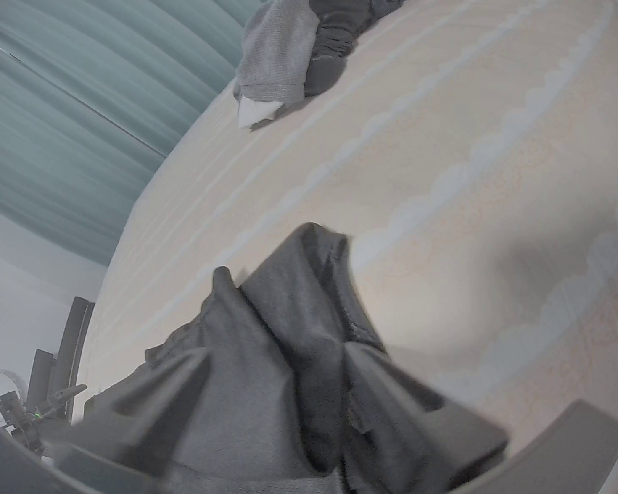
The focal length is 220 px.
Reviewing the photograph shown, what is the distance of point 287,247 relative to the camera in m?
0.144

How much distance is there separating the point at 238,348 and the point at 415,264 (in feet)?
0.387

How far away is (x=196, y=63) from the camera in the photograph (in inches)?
36.80

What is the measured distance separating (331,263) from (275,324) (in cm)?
5.1

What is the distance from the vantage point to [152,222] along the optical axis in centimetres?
46.8

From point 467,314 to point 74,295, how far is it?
273.2cm

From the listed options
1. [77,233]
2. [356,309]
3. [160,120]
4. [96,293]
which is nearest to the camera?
[356,309]

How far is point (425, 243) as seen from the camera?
100 mm

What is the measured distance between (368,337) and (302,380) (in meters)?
0.045

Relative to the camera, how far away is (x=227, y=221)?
0.715 ft

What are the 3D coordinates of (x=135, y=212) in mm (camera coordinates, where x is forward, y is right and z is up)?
(914, -903, 179)

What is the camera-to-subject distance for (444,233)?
9.6 centimetres

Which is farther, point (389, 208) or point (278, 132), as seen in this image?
point (278, 132)

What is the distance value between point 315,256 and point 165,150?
166.0cm

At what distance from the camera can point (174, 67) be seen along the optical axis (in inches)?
35.30

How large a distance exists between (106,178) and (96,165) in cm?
13.5

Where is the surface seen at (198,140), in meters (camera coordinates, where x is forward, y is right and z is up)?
(0.564, -0.327, 0.326)

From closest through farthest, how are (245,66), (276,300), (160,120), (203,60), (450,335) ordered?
(450,335) < (276,300) < (245,66) < (203,60) < (160,120)

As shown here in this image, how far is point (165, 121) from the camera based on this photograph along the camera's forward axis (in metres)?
1.113

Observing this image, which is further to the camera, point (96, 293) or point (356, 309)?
point (96, 293)

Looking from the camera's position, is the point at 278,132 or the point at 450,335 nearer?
the point at 450,335

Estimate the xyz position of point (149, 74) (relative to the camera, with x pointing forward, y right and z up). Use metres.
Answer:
(0.863, -0.923, 1.056)

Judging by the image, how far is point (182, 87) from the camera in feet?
3.290
